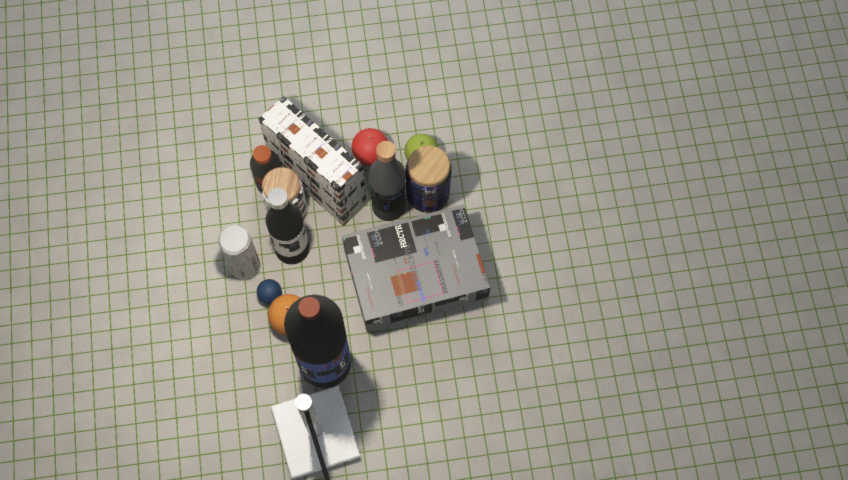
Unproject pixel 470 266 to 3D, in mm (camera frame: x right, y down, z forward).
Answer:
(78, 44, 1895)

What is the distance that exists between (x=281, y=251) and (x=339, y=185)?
0.540 ft

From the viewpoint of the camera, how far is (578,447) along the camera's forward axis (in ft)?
6.08

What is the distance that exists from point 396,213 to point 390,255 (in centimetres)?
9.9

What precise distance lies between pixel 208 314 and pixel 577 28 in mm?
864

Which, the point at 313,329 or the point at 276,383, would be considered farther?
the point at 276,383

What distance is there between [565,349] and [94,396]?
2.586 feet

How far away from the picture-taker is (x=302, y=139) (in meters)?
1.86

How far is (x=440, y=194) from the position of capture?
6.338ft

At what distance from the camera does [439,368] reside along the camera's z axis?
1900 mm

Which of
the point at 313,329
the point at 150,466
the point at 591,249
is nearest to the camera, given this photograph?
the point at 313,329

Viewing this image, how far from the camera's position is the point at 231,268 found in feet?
6.25

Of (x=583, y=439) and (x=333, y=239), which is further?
(x=333, y=239)

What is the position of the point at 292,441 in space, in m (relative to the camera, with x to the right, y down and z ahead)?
(-0.213, 0.327, 1.839)

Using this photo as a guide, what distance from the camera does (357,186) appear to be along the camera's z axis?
1.90m

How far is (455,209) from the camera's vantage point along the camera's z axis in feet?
6.34

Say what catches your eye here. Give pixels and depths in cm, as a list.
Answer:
- can (239, 251): 182.9 cm
- jar (428, 179): 188.5 cm

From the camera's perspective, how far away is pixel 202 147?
204.0cm
